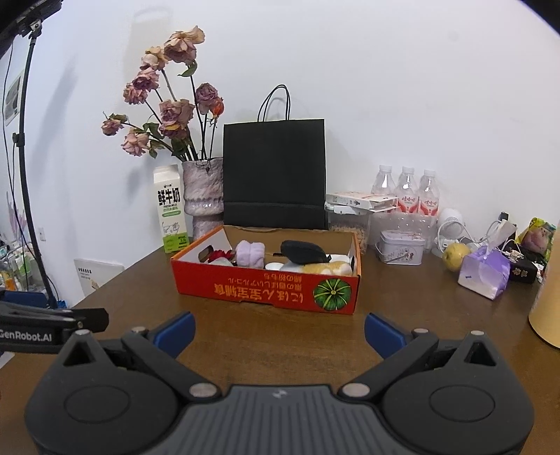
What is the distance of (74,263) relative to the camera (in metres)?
1.05

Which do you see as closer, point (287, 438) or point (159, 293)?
point (287, 438)

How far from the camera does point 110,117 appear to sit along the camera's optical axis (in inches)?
21.53

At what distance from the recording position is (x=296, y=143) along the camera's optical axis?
55.5cm

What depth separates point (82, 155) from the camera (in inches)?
32.41

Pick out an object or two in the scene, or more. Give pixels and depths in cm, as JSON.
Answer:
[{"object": "tin", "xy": [401, 248], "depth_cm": 56.4}, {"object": "orange cardboard box", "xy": [266, 291], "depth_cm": 41.8}, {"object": "black pouch", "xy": [303, 252], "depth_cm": 42.2}, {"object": "lilac cloth roll", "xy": [249, 254], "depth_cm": 49.2}, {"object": "apple", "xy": [455, 257], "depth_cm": 49.8}, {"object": "lilac pouch", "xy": [485, 273], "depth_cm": 41.1}]

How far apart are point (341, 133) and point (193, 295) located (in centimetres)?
53.8

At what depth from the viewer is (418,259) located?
56.8 cm

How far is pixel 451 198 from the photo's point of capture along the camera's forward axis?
2.014 feet

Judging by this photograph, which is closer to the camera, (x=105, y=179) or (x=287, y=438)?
(x=287, y=438)

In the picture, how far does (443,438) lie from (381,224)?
65.6 cm

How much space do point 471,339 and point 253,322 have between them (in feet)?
1.15

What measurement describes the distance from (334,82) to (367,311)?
0.58 metres

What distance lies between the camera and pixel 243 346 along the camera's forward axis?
0.34 m

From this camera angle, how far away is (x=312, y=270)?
0.41m

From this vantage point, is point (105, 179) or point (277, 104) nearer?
point (277, 104)

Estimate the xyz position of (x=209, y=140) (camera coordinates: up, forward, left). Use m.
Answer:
(0.332, 0.703, 0.213)

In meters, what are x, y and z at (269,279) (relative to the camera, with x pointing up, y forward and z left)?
(-0.043, 0.407, 0.019)
